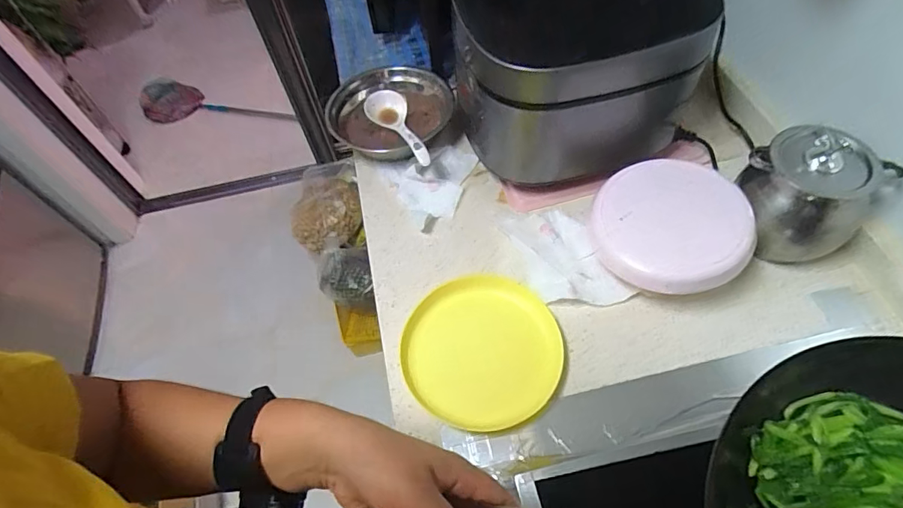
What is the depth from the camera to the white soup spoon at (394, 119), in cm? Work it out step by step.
Edge pixels: (364, 101), (431, 161)
Physical size parallel to the image plane ~ 13.7 cm
Size in the image = sqrt((431 - 364)**2 + (161 - 101)**2) = 90 px
Focal length ~ 480 px
Depth = focal length * physical size / size in the image = 480 * 13.7 / 90 = 73.1 cm
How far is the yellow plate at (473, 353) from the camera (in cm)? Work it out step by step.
Edge pixels: (399, 357), (566, 357)
Physical size parallel to the image plane ~ 19.1 cm
Size in the image = 566 - 399 = 167 px
Depth = focal length * physical size / size in the image = 480 * 19.1 / 167 = 54.9 cm
